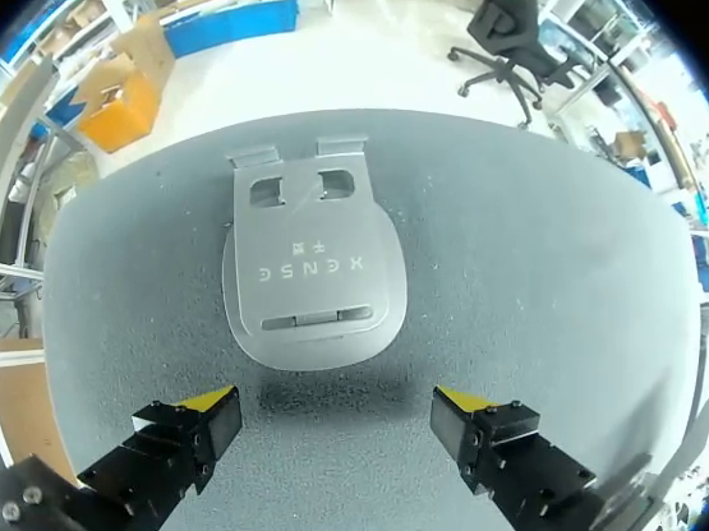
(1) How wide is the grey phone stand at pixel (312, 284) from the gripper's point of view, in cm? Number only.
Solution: 9
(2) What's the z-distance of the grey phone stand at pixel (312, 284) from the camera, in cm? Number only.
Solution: 10
